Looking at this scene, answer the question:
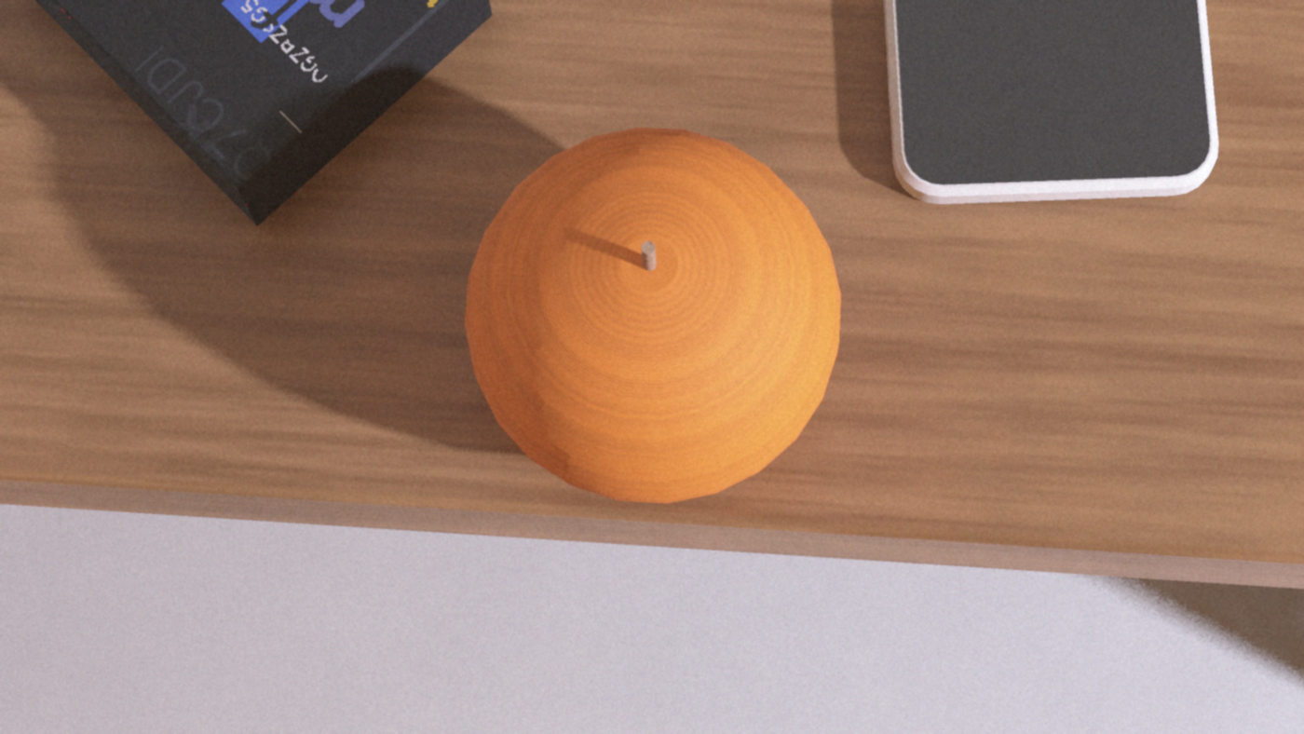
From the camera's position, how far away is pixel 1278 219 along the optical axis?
21.85 inches

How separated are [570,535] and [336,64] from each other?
0.365 ft

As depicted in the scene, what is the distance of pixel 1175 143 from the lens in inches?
21.70

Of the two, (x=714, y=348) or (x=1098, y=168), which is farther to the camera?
(x=1098, y=168)

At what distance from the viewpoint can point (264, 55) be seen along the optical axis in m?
0.542

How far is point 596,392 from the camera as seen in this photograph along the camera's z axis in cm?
48.6

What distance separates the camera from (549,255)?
19.26 inches

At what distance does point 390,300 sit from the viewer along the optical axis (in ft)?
1.819

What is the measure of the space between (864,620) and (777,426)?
75.6 centimetres

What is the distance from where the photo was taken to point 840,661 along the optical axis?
1.238m

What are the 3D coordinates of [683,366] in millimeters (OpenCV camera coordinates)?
(6, 0, 483)

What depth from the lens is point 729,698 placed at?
1.234 metres

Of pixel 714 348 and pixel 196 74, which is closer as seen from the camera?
pixel 714 348

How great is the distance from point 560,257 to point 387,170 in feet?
0.286

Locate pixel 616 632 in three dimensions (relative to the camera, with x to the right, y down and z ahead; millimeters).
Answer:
(-17, 126, 1243)

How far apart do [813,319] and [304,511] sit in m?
0.128

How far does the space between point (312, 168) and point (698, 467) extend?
0.389 feet

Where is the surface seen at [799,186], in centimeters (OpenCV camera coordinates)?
(3.1, -3.8, 55.9)

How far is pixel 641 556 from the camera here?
1253 millimetres

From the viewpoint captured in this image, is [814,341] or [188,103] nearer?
[814,341]

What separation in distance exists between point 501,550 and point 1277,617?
14.53 inches
